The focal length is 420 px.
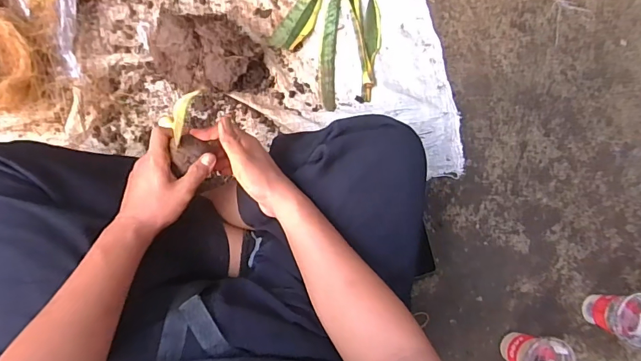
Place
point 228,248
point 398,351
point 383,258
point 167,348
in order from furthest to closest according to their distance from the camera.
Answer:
point 228,248
point 383,258
point 167,348
point 398,351

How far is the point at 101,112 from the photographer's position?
721mm

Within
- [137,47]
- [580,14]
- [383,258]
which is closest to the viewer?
[383,258]

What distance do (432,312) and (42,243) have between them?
607mm

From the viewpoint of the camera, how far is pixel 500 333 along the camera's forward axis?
0.764 metres

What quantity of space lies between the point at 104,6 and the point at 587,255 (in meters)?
0.989

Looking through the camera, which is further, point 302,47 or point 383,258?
point 302,47

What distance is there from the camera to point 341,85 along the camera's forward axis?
777 mm

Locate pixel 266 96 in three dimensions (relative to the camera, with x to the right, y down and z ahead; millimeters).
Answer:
(-93, -146, 755)

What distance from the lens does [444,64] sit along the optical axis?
0.796 metres

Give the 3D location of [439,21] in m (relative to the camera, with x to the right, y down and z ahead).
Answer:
(0.229, -0.302, 0.809)

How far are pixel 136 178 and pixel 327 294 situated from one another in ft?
0.881

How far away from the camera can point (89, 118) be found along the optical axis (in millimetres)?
716

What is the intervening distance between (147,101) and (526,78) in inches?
27.45

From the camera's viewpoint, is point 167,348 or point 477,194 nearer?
point 167,348

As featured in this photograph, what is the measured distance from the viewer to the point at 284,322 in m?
0.477

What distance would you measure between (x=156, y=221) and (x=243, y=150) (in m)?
0.128

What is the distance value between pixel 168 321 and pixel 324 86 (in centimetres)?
47.6

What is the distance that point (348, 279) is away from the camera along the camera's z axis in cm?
46.1

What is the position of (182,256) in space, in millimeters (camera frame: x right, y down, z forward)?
(-190, 107, 594)

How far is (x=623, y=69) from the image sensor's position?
0.824 meters

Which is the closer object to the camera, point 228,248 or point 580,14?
point 228,248

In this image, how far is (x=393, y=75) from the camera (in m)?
0.784
